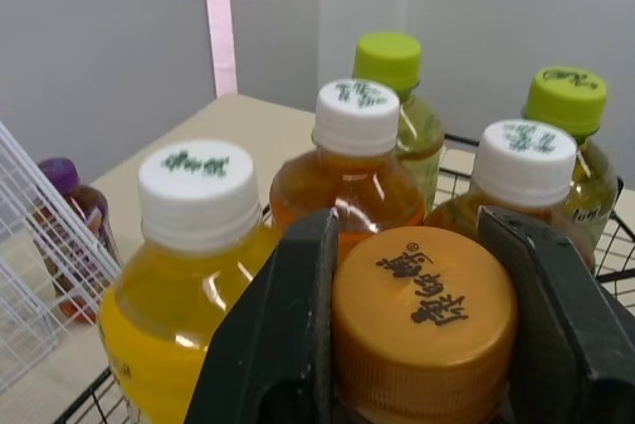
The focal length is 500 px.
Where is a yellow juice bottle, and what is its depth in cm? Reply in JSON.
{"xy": [206, 238], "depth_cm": 12.3}
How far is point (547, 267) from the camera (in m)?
0.071
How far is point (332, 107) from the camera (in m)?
0.169
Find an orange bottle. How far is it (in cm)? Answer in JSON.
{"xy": [352, 175], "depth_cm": 18.0}
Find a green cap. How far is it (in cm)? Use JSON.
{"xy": [567, 96], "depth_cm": 19.4}
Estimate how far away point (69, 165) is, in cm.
37.3
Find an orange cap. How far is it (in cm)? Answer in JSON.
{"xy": [424, 312], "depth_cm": 7.4}
